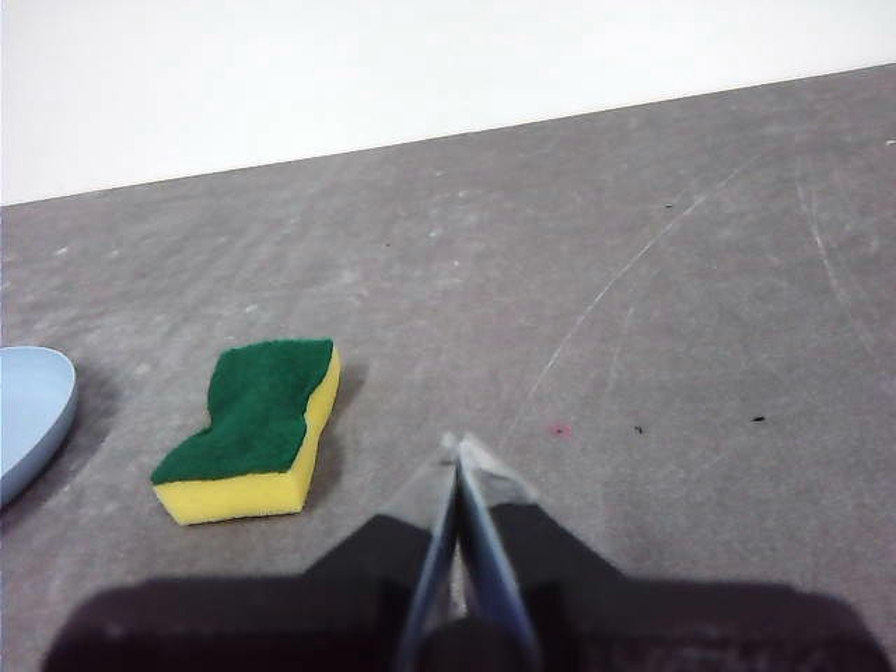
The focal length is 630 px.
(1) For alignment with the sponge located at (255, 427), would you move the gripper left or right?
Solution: left
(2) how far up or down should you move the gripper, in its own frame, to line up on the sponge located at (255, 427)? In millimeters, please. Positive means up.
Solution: -77
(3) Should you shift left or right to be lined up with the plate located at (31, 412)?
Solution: left
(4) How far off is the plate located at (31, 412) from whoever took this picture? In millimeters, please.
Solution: 388
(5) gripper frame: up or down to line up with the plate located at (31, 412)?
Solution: down
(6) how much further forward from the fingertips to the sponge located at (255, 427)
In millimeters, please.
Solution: 148
